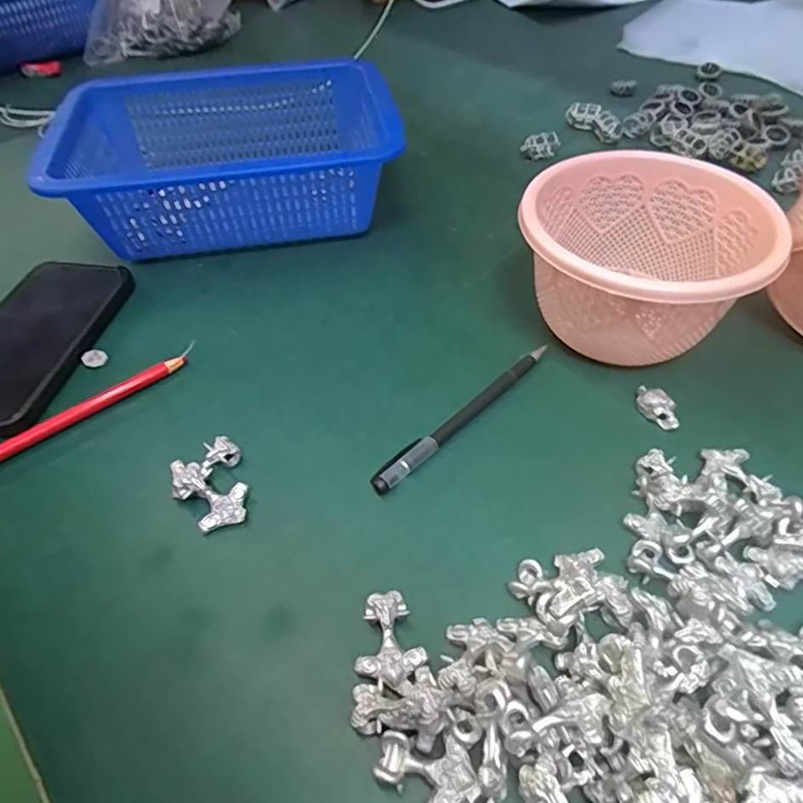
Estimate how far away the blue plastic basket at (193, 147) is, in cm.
47.5
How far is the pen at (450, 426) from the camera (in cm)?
34.7
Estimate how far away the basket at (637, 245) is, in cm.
37.1
